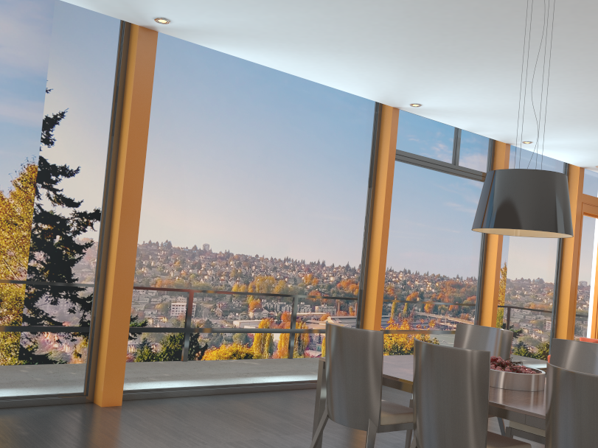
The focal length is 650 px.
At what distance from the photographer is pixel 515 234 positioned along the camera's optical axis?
13.7ft

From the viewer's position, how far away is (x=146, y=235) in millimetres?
5684

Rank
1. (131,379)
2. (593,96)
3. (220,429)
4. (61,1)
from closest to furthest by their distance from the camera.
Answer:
(220,429)
(61,1)
(131,379)
(593,96)

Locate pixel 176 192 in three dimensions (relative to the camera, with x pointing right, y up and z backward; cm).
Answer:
(-110, 28, -587)

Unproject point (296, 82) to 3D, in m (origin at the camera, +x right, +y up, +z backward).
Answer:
(-0.02, 1.45, -6.75)

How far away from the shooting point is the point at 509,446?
3.32 metres

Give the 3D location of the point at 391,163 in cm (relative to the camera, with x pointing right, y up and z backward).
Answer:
(103, 67, -738)

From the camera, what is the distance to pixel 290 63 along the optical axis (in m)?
6.11

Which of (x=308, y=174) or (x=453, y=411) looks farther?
(x=308, y=174)

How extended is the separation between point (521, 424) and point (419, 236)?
4.20 meters

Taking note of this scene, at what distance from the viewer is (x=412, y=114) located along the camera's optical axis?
7888mm

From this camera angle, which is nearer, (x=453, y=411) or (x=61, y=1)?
(x=453, y=411)

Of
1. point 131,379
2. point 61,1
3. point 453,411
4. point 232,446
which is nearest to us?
point 453,411

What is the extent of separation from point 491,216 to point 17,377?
3.72 m

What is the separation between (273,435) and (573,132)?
5275 millimetres

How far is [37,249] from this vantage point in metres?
5.09

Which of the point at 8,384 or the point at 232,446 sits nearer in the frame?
the point at 232,446

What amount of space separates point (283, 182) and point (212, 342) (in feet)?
5.76

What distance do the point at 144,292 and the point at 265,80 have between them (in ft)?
7.89

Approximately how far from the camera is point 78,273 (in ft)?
17.4

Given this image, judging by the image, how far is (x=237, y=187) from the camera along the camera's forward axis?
6290 millimetres

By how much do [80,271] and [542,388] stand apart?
3591 millimetres

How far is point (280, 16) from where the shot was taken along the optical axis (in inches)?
196
